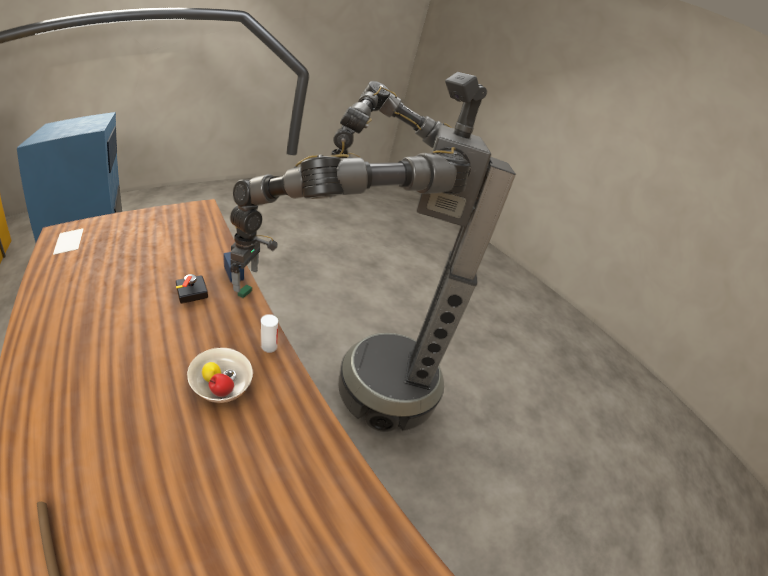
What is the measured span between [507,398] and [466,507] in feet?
2.736

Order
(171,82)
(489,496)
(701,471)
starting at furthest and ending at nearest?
(171,82)
(701,471)
(489,496)

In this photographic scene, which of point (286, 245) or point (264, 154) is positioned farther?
point (264, 154)

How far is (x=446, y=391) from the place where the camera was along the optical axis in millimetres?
2027

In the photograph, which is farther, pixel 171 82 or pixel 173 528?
pixel 171 82

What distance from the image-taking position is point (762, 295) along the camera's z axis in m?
1.645

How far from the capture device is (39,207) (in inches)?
56.76

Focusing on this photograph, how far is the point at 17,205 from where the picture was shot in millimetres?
2286

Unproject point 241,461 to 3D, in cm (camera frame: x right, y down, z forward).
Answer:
(-29.7, 36.1, 62.6)

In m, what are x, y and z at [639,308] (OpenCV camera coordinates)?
(2.390, 0.192, 2.666)

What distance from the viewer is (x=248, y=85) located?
333.9 centimetres

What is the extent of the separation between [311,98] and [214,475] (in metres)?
4.341

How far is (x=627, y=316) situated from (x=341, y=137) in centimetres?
307.3

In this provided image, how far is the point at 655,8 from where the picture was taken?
5.659 ft

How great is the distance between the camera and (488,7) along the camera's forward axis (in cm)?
311.5

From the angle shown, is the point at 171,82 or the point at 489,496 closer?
the point at 489,496

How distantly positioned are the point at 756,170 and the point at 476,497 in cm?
318.1

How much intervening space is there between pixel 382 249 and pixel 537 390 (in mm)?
1863

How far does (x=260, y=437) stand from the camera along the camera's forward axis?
68.5 centimetres

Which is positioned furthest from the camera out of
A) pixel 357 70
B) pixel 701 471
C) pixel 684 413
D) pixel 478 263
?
pixel 357 70

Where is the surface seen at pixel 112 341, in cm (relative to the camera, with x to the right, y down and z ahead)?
(-74.7, 14.7, 75.3)

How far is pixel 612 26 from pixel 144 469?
4202 mm

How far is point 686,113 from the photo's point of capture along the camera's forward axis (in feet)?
6.241
